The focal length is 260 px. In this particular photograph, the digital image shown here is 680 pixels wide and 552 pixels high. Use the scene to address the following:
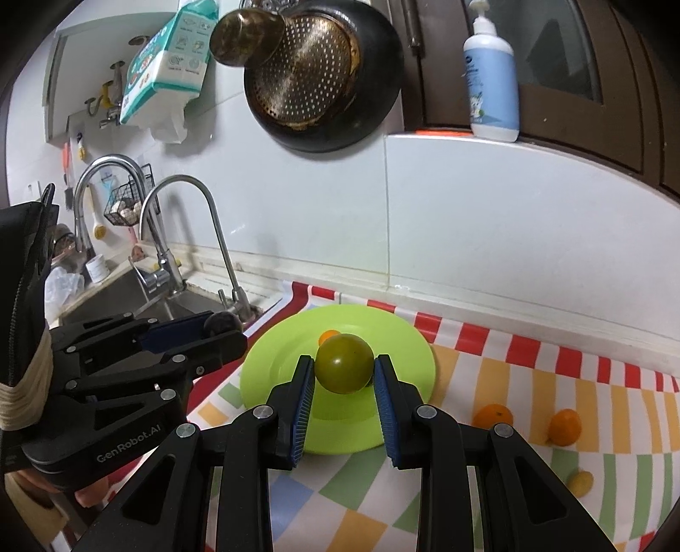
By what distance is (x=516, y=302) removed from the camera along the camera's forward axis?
0.925 feet

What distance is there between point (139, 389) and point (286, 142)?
0.322 m

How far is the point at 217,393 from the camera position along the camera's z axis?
274mm

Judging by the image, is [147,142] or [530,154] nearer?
[530,154]

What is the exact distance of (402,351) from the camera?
297 mm

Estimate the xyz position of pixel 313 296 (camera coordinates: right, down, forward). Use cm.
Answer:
(-5.0, 0.7, 41.6)

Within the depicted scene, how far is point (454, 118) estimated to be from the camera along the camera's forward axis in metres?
0.262

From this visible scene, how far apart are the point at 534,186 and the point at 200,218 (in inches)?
24.02

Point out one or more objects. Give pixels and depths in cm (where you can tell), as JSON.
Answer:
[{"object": "smooth olive-green round fruit", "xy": [344, 368], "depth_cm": 11.3}, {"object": "smaller yellow fruit", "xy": [581, 482]}]

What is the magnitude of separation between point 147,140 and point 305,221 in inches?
22.99

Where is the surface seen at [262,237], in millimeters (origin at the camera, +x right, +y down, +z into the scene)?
(-145, -96, 444)

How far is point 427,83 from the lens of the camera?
9.80 inches

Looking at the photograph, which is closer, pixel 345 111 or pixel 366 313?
pixel 345 111

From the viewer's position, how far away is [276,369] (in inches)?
11.67

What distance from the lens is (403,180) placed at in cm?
28.0

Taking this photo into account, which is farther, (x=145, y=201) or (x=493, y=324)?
(x=493, y=324)

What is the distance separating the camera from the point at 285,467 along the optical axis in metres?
0.064

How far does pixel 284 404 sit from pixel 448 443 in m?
0.056
